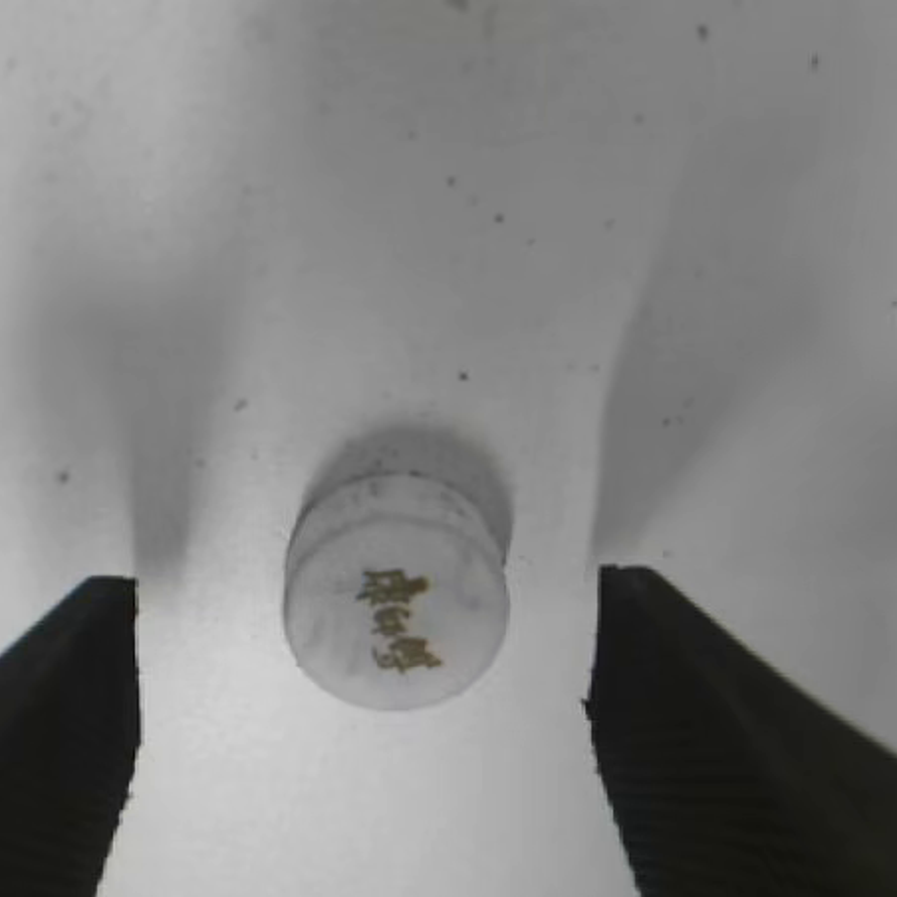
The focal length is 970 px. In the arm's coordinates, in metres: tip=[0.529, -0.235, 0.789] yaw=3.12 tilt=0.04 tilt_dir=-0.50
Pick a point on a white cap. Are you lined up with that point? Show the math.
White cap: at (397, 598)
Where the gripper would land: (372, 643)
Gap right in the picture: about 0.003 m
Gap up in the picture: about 0.006 m
Picture right, in the arm's axes = (cos(yaw), sin(yaw)) = (cos(3.12), sin(3.12)) = (-1.000, 0.022)
Picture up, in the arm's axes = (-sin(yaw), cos(yaw)) = (-0.022, -1.000)
Move = gap right * picture right + gap up * picture up = 0.003 * (-1.000, 0.022) + 0.006 * (-0.022, -1.000) = (-0.003, -0.006) m
New position = tip + move = (0.529, -0.235) + (-0.003, -0.006) = (0.526, -0.241) m
Length of the move = sqrt((-0.003)^2 + (-0.006)^2) = 0.007 m
Lined up (within 0.02 m)? 0.007 < 0.02, so yes
